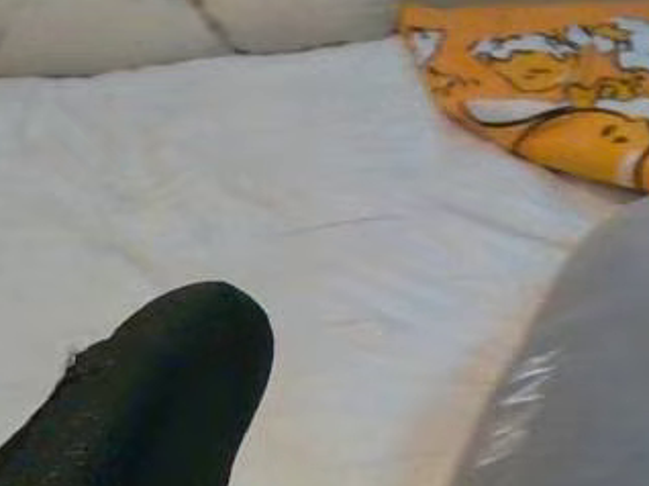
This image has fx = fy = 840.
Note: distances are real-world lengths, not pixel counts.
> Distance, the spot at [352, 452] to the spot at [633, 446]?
21.5 centimetres
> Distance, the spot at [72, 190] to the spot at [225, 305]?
73.5 centimetres
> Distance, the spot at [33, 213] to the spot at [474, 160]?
39.0 centimetres
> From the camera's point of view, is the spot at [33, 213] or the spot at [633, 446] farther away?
The spot at [33, 213]
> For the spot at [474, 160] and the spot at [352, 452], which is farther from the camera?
The spot at [474, 160]
